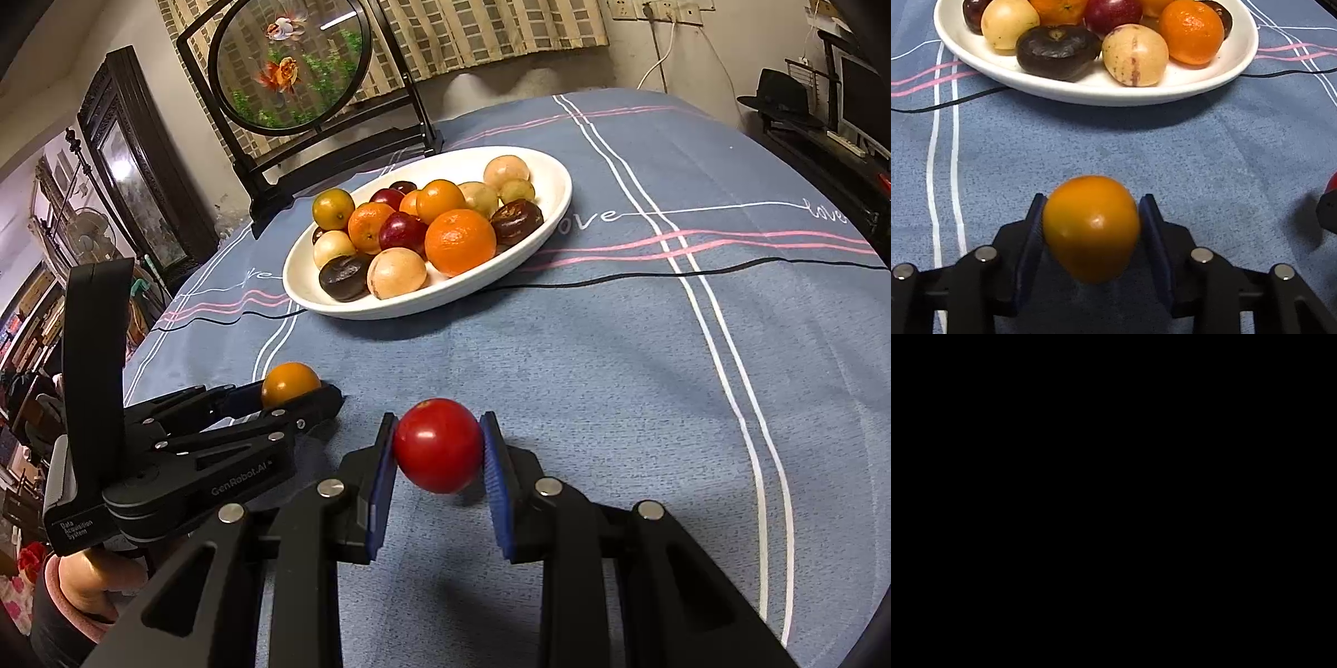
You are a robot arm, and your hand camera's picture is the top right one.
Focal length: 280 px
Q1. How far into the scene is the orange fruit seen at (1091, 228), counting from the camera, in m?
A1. 0.091

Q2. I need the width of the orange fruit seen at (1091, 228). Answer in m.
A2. 0.036

